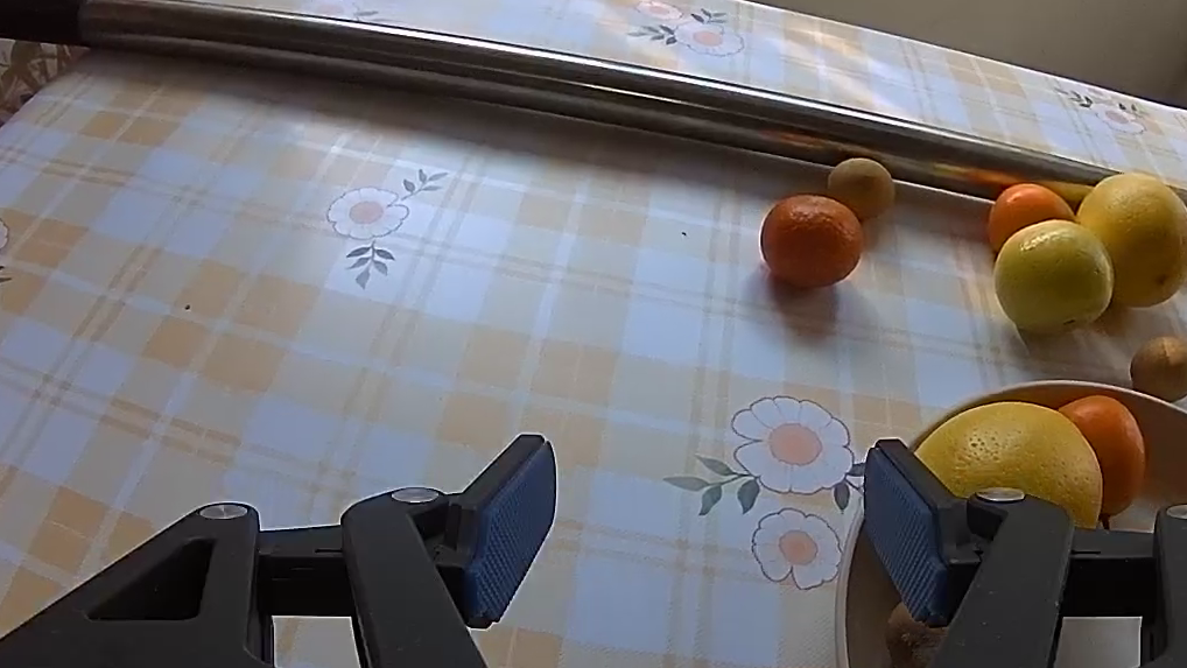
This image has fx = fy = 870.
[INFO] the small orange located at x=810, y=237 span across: 3.7 cm
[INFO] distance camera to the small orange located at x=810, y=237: 31.4 cm
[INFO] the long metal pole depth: 37.5 cm
